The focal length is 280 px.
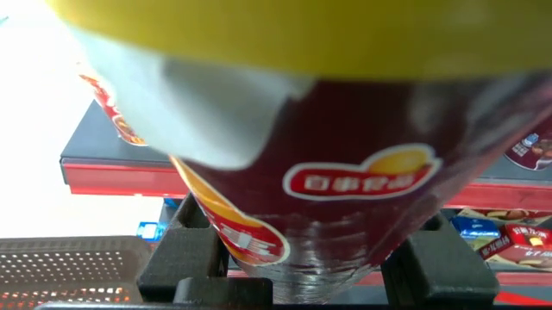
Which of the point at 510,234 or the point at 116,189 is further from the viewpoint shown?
the point at 510,234

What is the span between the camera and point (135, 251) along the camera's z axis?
338mm

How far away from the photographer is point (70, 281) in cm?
36.3

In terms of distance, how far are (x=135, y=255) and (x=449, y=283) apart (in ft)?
1.169

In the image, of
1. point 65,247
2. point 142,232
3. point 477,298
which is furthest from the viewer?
point 142,232

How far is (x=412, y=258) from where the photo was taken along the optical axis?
75mm

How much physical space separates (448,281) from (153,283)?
7.3cm

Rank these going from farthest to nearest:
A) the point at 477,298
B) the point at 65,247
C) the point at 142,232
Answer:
the point at 142,232
the point at 65,247
the point at 477,298

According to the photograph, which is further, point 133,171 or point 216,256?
point 133,171

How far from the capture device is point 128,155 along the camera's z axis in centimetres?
35.5

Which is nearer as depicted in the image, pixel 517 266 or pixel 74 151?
pixel 74 151

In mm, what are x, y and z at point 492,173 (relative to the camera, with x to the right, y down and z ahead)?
(299, 20, 383)

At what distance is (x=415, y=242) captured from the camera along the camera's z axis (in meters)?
0.077

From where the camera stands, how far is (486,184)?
1.214 feet

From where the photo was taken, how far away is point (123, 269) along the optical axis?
0.356 metres

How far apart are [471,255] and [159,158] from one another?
34.6 centimetres

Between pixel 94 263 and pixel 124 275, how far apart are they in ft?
0.134

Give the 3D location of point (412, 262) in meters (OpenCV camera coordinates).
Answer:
(0.037, 0.028, 0.075)

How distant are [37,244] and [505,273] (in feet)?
3.197

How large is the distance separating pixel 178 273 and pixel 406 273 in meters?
0.062

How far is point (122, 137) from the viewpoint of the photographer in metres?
0.367

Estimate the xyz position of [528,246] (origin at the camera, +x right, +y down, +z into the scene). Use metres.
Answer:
(0.582, 0.203, 0.641)

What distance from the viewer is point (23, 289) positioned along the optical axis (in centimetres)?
35.8
